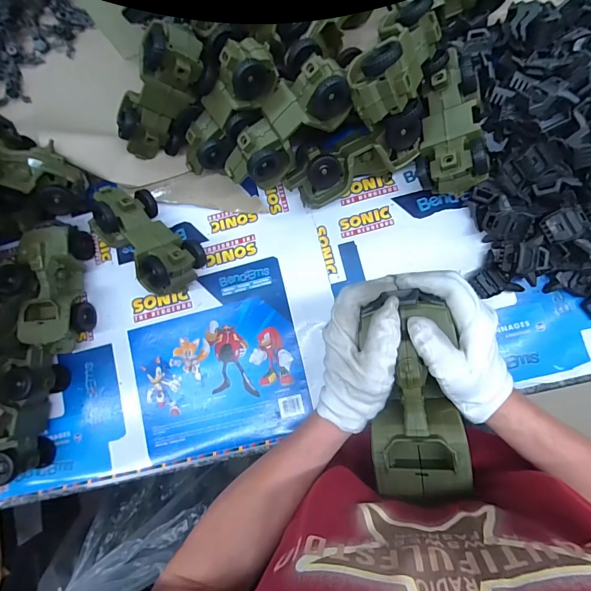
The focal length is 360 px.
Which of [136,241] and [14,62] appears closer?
[136,241]

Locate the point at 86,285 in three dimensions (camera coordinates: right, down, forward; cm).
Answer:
(-33.2, -1.6, 57.7)

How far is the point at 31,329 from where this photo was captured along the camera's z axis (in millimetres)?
520

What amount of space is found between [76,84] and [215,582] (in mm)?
743

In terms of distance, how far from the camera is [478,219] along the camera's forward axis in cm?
49.9

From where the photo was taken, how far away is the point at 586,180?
1.488 ft

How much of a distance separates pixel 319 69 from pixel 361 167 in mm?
139

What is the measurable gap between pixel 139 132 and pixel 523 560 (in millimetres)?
602

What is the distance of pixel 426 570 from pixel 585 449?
0.198 metres

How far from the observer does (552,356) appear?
1.601 feet

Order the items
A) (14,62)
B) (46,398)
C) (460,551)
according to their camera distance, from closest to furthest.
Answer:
(460,551)
(46,398)
(14,62)

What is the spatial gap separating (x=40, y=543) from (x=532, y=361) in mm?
1381

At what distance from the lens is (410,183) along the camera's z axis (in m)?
0.541

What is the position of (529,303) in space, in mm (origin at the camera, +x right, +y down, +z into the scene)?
(321, 11, 499)

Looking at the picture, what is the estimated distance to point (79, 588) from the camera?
0.632m

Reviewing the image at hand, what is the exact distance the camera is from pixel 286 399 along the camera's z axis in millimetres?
524

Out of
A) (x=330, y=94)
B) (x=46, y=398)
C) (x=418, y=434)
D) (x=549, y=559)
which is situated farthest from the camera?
(x=46, y=398)

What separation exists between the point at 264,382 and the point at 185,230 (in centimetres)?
26.9

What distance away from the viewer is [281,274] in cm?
55.0

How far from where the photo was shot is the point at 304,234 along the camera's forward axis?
1.812 ft

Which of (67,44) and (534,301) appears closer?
(534,301)

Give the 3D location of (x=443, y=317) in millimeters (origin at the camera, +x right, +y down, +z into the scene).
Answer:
(121, 18, 298)

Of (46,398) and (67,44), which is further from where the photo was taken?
(67,44)
